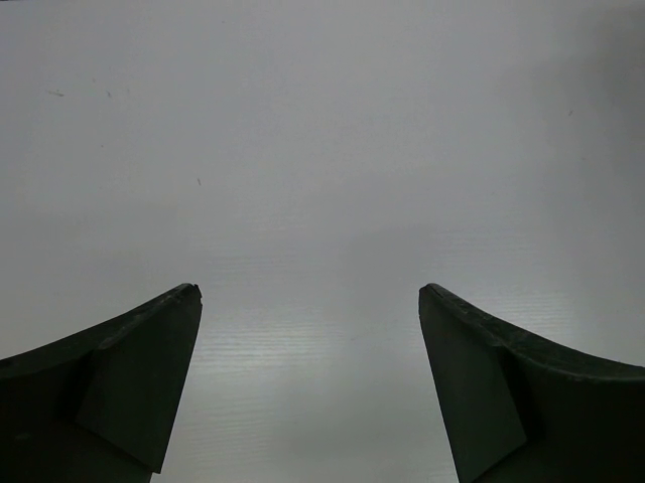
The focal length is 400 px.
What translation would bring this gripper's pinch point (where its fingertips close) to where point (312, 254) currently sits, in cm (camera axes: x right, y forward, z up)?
(-0.5, 19.4, 1.0)

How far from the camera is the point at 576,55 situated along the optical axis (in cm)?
40.1

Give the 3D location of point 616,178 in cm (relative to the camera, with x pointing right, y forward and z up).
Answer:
(26.7, 35.8, 6.3)

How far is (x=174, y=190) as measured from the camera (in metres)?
0.365

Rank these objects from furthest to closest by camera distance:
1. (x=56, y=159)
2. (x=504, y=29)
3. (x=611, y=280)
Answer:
(x=504, y=29) → (x=56, y=159) → (x=611, y=280)

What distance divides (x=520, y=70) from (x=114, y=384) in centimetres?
44.7

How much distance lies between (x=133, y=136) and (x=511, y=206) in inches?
14.34

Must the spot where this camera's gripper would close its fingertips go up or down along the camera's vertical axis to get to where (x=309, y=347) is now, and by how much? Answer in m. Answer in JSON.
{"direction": "down", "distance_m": 0.065}

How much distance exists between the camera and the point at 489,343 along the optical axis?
3.44 inches

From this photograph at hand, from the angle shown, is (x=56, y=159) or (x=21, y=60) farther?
(x=21, y=60)

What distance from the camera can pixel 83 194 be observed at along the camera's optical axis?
0.367 metres

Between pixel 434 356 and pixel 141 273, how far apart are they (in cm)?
28.9

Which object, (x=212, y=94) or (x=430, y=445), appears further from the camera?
(x=212, y=94)

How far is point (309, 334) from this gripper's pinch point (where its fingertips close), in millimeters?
181

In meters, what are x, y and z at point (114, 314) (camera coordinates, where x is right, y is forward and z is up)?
(-0.179, 0.331, -0.057)

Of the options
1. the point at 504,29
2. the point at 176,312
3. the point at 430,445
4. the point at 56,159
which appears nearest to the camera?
the point at 176,312

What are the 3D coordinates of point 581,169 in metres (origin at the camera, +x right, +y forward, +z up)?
(0.236, 0.361, 0.072)

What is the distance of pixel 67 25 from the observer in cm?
43.0

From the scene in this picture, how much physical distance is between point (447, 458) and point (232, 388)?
172 mm

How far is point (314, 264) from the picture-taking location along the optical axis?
1.117ft

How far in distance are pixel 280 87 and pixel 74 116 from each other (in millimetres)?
210

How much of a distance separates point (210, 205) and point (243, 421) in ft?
0.611

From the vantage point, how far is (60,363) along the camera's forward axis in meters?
0.075

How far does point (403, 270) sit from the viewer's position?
33.7cm

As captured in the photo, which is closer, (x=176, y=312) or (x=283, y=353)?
(x=176, y=312)

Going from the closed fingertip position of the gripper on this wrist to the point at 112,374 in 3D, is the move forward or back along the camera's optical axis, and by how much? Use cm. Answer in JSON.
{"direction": "back", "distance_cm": 6.1}

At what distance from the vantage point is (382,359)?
0.314 meters
